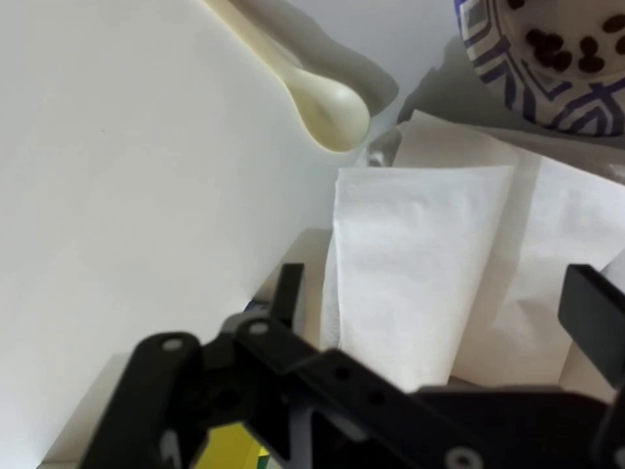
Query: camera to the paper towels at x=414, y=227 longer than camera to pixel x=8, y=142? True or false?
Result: false
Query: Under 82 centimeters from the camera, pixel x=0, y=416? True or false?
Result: true
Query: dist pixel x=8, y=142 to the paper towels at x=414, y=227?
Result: about 276 millimeters
